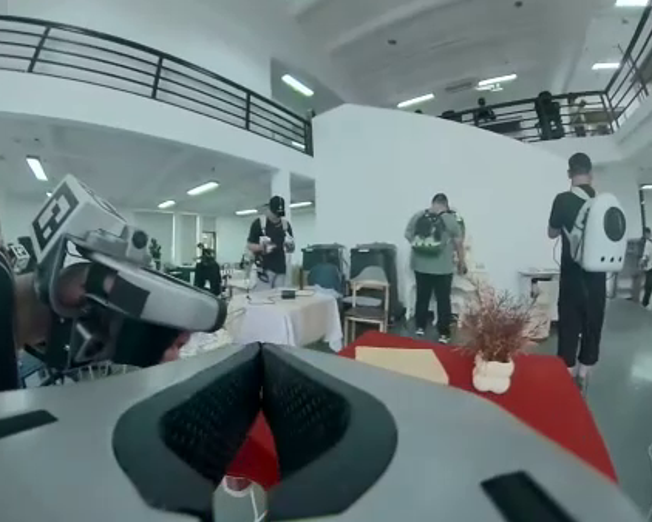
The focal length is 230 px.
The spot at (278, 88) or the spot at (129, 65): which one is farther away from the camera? The spot at (278, 88).
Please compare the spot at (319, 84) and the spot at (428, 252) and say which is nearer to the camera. The spot at (428, 252).
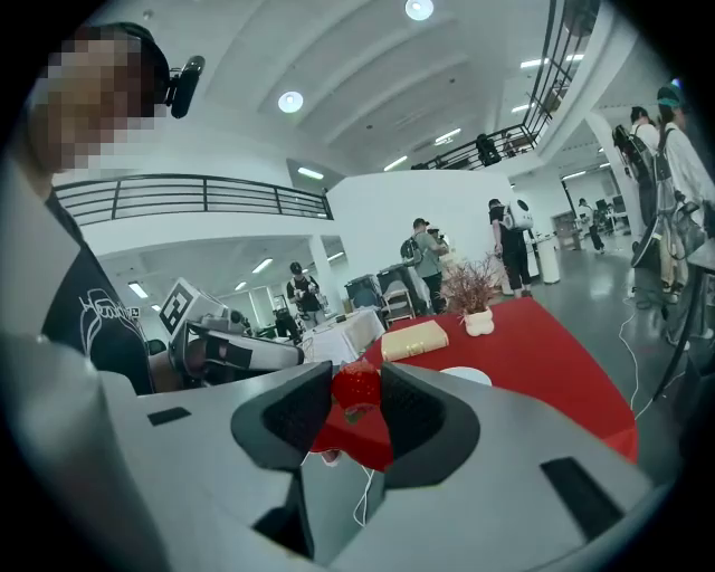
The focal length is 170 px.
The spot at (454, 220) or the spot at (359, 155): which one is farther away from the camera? The spot at (359, 155).
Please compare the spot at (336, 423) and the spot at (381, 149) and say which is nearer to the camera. The spot at (336, 423).
